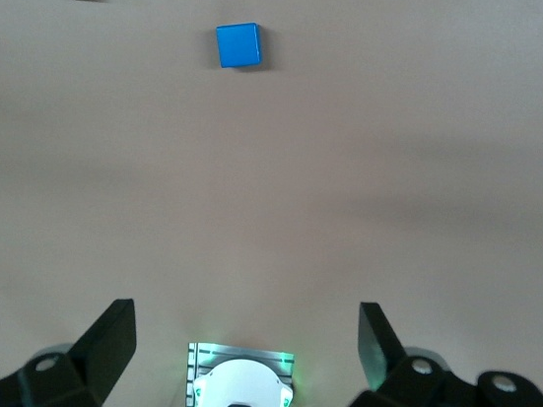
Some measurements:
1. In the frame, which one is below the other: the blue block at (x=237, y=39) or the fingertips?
The fingertips.
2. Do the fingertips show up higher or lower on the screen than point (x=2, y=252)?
Lower.
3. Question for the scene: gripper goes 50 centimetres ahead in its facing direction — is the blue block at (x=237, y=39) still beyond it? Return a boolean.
False
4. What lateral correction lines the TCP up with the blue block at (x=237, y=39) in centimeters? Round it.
3 centimetres left.
